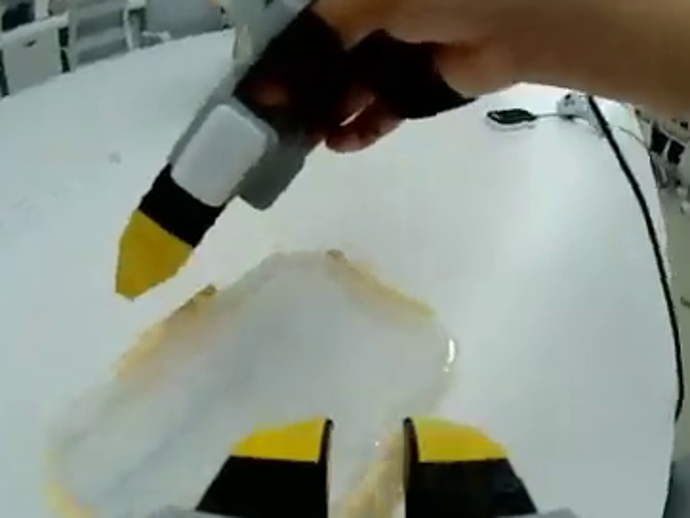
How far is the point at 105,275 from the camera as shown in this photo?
280mm

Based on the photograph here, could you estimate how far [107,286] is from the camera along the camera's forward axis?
27.2cm

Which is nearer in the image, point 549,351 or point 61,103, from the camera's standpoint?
point 549,351

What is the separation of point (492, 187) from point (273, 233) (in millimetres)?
251

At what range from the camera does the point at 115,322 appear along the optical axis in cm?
24.9

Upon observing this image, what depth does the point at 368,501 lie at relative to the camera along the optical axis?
0.180 meters

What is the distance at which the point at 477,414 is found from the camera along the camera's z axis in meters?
0.222

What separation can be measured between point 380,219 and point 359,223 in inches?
0.81

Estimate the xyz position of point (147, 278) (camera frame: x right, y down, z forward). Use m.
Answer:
(-0.073, 0.008, 0.136)

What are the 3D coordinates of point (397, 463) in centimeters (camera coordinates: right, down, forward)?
(2.7, 11.2, 19.7)

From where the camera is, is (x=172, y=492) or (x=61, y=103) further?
(x=61, y=103)

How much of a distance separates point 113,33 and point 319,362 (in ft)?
9.924

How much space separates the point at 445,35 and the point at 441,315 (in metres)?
0.211

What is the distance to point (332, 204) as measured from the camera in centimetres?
37.5

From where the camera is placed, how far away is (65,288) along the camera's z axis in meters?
0.264

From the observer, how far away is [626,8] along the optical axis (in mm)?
81

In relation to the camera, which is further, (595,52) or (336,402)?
(336,402)
